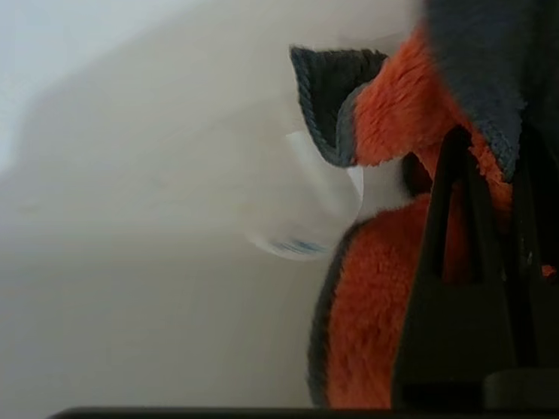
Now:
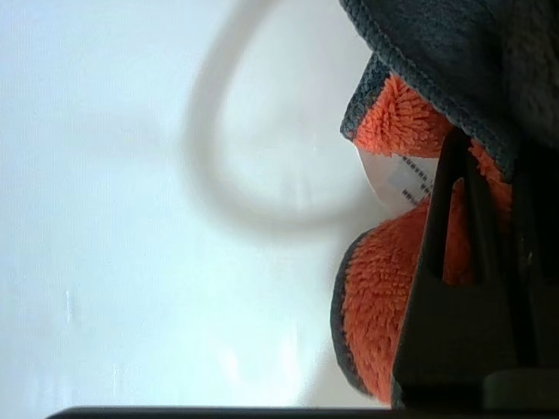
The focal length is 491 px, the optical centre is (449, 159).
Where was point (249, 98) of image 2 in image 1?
out of view
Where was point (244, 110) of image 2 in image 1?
out of view
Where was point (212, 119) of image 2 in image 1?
out of view
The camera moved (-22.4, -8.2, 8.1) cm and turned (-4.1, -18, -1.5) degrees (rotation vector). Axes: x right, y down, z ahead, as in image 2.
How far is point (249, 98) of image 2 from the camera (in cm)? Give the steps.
Same point in image 1: out of view, so can't triangulate
Depth ≈ 18.1 cm
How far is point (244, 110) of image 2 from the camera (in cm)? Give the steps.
Same point in image 1: out of view, so can't triangulate
Depth ≈ 18.2 cm
